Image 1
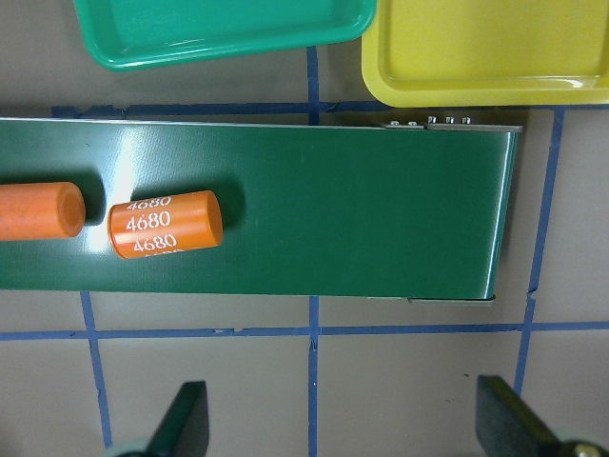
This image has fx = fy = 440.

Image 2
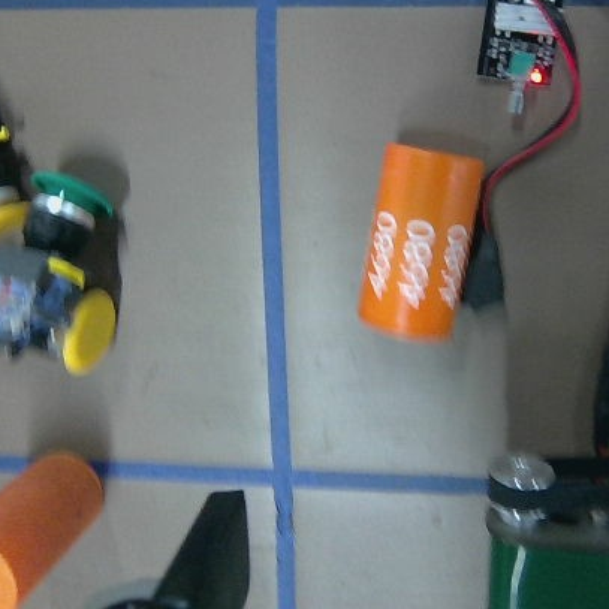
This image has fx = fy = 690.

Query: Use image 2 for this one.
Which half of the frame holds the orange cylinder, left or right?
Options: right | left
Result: right
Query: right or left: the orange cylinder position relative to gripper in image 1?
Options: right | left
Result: left
